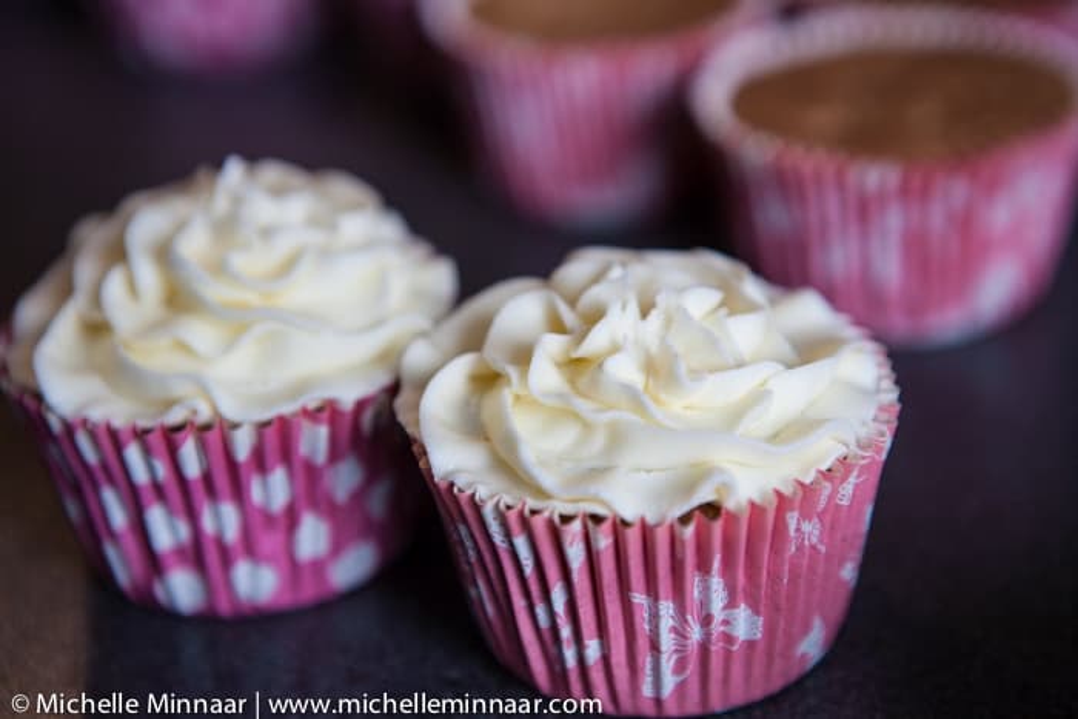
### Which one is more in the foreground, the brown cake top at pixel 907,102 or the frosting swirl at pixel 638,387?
the frosting swirl

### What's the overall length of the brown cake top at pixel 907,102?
That's around 6.2 cm.

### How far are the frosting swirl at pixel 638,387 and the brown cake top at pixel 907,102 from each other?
Just about 13.6 cm.

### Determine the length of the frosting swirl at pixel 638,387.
I'd guess 6.4 cm.

